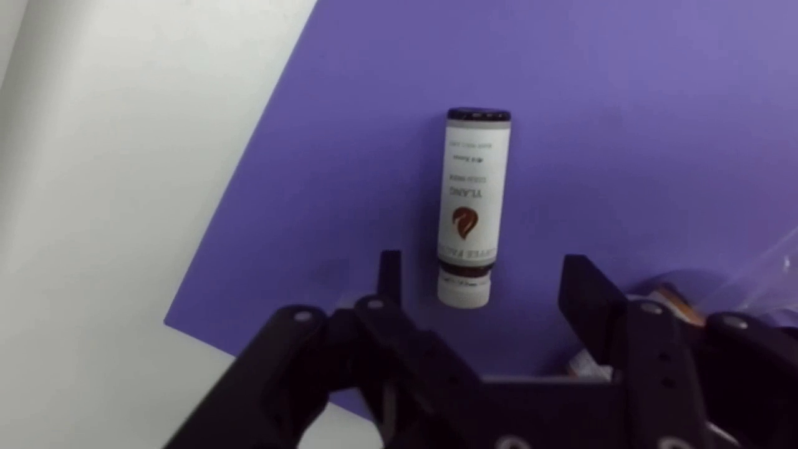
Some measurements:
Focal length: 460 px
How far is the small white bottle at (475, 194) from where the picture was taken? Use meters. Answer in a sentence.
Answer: The small white bottle at (475, 194) sits 0.175 meters from the camera.
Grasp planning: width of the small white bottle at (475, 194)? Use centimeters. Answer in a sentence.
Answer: The real width of the small white bottle at (475, 194) is roughly 2.4 centimeters.
